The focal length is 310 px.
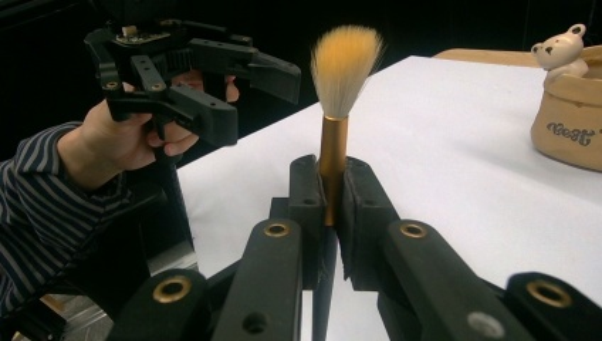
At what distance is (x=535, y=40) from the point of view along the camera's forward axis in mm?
1285

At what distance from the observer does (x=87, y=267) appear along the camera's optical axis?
1.284ft

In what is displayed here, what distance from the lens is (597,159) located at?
23.6 cm

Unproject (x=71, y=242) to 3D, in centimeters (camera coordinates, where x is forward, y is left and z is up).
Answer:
(31.5, 23.5, -7.4)

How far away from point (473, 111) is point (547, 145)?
12.4 cm

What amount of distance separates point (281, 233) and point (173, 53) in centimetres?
18.7

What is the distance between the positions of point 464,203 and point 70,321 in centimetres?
155.7

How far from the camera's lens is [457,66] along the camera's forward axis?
19.91 inches

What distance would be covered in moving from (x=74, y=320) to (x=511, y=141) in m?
1.58

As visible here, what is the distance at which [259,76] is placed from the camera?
0.713 feet

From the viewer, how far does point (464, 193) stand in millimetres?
271

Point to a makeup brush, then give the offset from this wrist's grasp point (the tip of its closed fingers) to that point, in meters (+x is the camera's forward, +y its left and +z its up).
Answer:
[334,152], offset (-0.028, 0.000, 0.011)

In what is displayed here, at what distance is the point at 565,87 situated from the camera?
233mm

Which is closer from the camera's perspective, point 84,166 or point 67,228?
point 84,166

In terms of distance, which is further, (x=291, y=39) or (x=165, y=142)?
(x=291, y=39)

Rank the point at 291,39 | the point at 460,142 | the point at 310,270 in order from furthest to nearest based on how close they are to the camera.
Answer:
the point at 291,39, the point at 460,142, the point at 310,270

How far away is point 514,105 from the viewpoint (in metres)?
0.36

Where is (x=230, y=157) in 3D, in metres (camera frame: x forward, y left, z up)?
(0.491, 0.111, 0.021)
